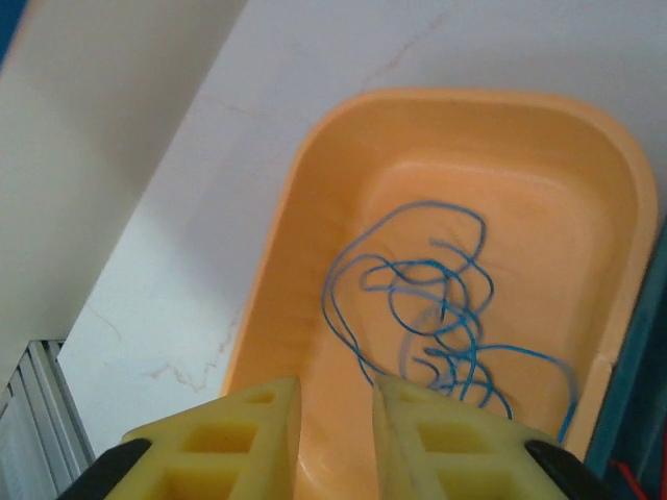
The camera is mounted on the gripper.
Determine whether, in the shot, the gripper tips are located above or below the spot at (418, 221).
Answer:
below
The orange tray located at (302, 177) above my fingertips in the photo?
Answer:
yes
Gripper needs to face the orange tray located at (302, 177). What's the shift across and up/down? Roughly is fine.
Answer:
19 mm to the left, then 7 mm up
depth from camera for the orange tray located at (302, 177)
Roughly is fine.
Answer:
approximately 225 mm
